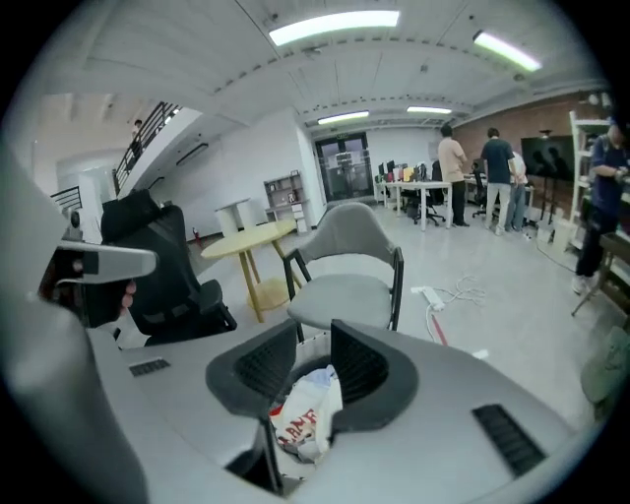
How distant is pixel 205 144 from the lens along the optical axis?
93.83 inches

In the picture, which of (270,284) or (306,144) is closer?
(270,284)

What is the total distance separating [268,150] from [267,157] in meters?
0.174

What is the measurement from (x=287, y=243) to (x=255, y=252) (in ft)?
2.113

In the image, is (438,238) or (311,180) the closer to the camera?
(438,238)

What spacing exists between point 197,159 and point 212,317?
14.735 feet

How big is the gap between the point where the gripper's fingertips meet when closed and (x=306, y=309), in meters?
0.513

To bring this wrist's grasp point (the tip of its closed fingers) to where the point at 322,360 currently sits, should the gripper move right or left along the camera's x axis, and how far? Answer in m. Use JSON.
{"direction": "right", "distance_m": 0.037}

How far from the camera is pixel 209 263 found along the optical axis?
1874 millimetres

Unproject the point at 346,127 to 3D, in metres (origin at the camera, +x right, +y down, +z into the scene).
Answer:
(0.931, -3.666, 3.690)

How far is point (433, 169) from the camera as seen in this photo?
2.182 meters

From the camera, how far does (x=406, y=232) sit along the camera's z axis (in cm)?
216.9

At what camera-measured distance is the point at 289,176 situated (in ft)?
9.639

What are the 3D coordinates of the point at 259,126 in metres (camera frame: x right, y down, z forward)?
(-1.215, -2.681, 2.588)

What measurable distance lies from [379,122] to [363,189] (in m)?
2.223

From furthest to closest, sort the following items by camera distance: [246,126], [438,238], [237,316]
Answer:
1. [246,126]
2. [438,238]
3. [237,316]

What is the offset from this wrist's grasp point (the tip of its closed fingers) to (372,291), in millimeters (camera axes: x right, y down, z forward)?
(254, 130, 494)

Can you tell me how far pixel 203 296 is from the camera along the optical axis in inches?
17.40

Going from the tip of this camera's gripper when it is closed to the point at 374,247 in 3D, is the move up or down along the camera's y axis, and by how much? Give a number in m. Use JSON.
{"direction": "up", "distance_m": 0.061}

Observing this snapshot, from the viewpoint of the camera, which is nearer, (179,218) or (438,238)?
(179,218)

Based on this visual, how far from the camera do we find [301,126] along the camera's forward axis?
2999 millimetres

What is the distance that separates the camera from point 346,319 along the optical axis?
0.489 m

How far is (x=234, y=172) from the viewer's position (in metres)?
3.067

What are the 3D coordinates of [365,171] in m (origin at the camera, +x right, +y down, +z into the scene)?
(1.713, -2.621, 4.556)

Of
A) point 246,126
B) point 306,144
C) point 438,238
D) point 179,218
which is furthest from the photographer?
point 306,144

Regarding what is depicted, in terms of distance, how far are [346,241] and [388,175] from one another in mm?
3348

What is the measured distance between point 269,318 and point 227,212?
3.081 meters
